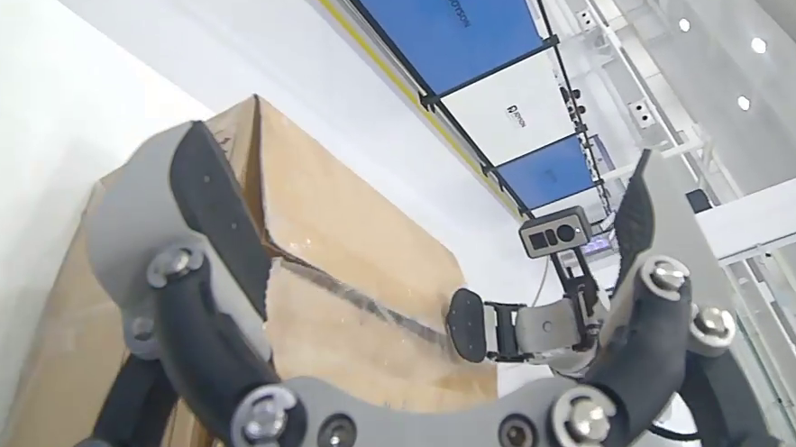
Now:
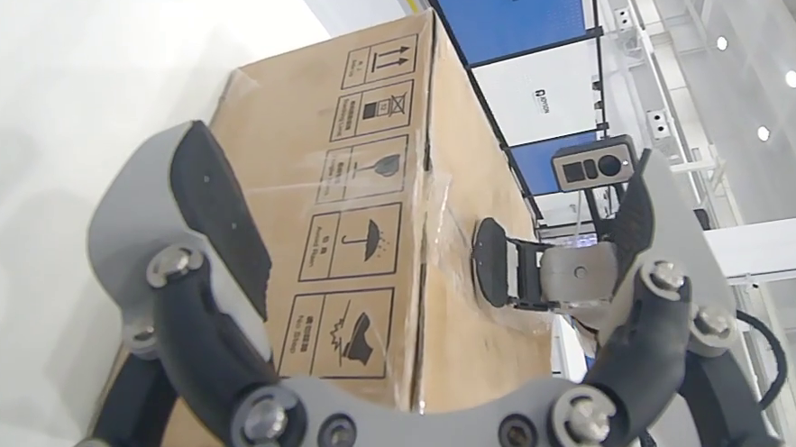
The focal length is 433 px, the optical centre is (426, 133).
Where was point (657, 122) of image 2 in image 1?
[640, 112]
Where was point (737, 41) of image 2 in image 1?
[699, 20]
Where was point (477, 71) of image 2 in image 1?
[446, 100]
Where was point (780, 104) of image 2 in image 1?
[752, 71]
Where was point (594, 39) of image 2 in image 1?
[552, 48]
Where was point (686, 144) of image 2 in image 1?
[672, 128]
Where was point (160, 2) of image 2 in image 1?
[3, 135]
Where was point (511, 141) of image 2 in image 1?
[496, 161]
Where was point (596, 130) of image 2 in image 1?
[577, 133]
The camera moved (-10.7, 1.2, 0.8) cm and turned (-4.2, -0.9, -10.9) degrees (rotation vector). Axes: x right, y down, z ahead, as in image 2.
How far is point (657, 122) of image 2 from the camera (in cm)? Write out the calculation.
In image 1: (640, 112)
Lens distortion: small
With the camera's turn undone = (640, 112) rotated by (4.2, 0.9, 10.9) degrees = (652, 122)
Disparity in x = 652 - 657 = -5 px, too small to triangulate
Estimated depth ~ 639.5 cm
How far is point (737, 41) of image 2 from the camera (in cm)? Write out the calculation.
In image 1: (699, 20)
Lens distortion: small
With the camera's turn undone = (699, 20) rotated by (4.2, 0.9, 10.9) degrees = (734, 41)
Disparity in x = 734 - 737 = -3 px, too small to triangulate
Estimated depth ~ 608.5 cm
